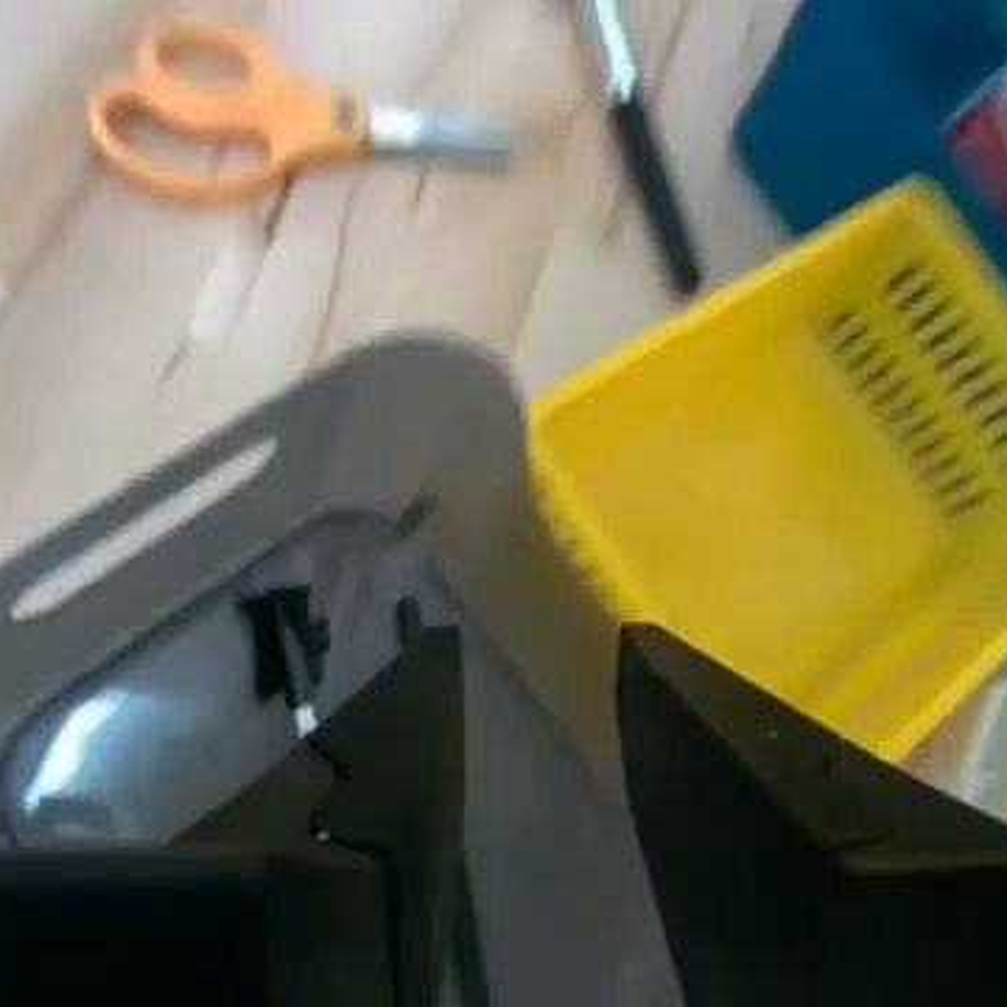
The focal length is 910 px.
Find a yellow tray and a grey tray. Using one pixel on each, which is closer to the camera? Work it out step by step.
Yellow tray: pixel (832, 479), depth ≈ 28.9 cm
Grey tray: pixel (213, 532), depth ≈ 19.9 cm
Compare the depths: 19.9 < 28.9
Closer: grey tray
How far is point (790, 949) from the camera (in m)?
0.064
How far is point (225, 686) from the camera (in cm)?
22.3
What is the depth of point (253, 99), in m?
0.262
